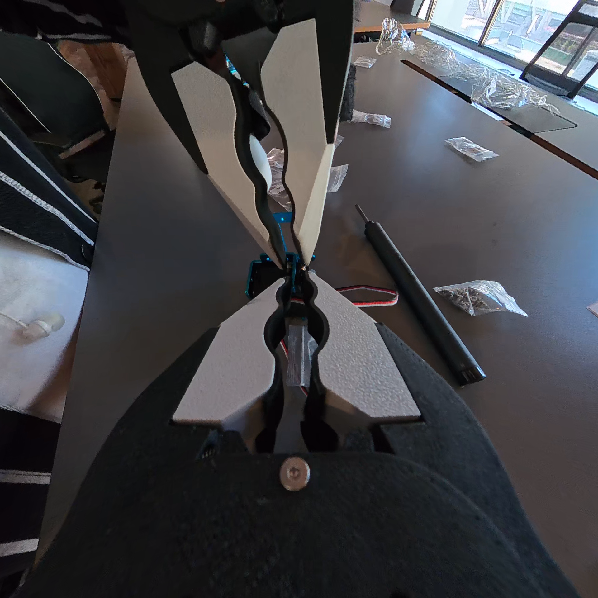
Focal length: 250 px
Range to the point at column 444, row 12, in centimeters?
I'd say 354.0 cm.
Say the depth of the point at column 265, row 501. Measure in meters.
Close to 0.046 m.
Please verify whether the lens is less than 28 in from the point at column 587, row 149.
yes
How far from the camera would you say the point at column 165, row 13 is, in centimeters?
Somewhere near 9.7 cm.
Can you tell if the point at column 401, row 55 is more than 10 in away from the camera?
yes
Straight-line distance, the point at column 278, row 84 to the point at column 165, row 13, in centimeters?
Roughly 4.8 cm in a straight line.
